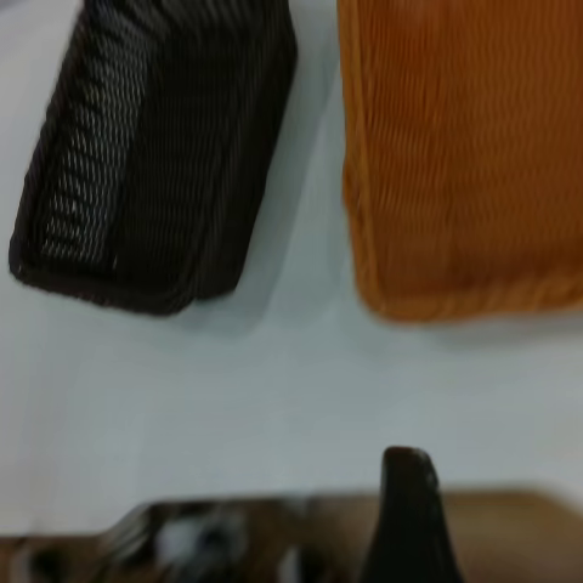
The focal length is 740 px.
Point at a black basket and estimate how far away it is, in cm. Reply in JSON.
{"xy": [156, 158], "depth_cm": 66.9}
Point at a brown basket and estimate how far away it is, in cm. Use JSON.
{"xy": [508, 146], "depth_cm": 50.3}
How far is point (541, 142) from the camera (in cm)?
49.3
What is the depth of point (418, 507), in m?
0.102
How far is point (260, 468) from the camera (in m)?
0.555
